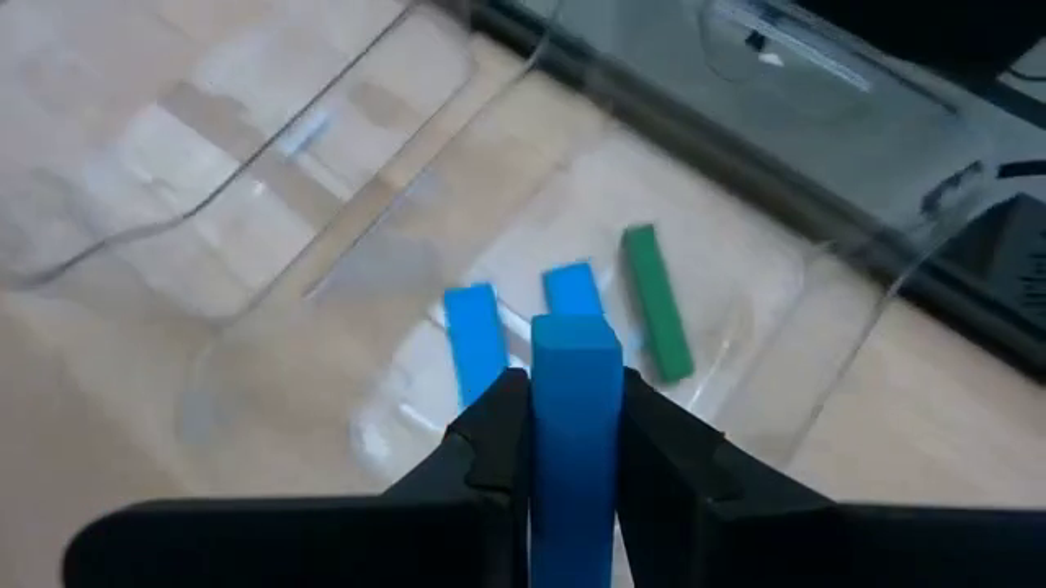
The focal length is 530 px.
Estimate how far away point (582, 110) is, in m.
0.314
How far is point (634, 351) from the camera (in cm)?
26.7
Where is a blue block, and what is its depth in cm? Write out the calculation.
Pixel: (469, 302)
Opposite edges: (451, 350), (504, 340)
Apparent size = √((504 - 451)² + (350 - 340)²) = 54 px
True size ≈ 2.6 cm
Depth = focal length · true size / apparent size = 530 · 2.6 / 54 = 25.5 cm
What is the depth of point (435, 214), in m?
0.297
